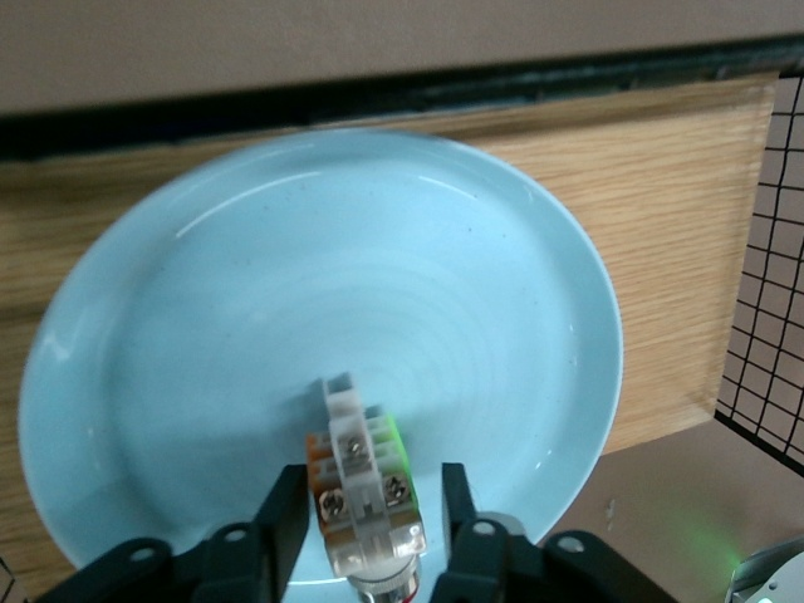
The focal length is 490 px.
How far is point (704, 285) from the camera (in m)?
0.20
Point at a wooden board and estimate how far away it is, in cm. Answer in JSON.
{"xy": [665, 251], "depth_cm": 18.7}
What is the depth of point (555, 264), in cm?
16.8
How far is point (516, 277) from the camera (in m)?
0.17
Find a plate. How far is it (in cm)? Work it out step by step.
Location: (314, 339)
Edges: (38, 330), (619, 386)
Size in pixels = √((619 - 38)² + (386 - 330)²) = 584 px
True size ≈ 18.6 cm
Depth = focal length × true size / size in pixels = 490 × 18.6 / 584 = 15.6 cm
